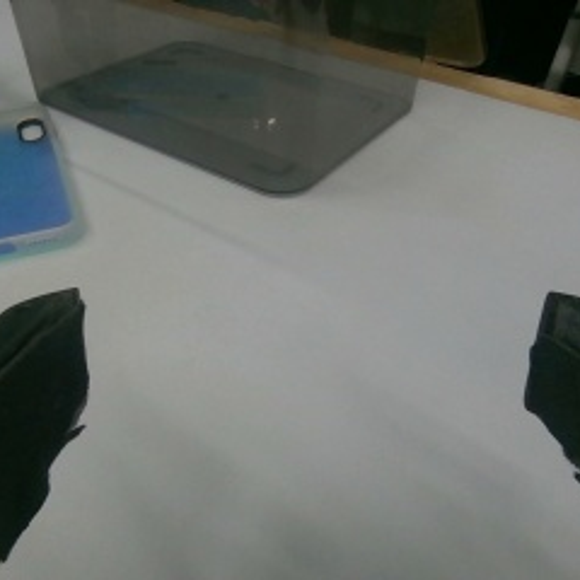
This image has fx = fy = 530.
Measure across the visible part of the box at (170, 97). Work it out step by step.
Real size ≈ 25.0 cm
Endpoints: (39, 97), (412, 97)
Size in pixels = 412 - 39 = 373 px
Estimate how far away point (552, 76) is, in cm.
146.1
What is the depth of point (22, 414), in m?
0.070
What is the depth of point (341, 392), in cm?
18.8
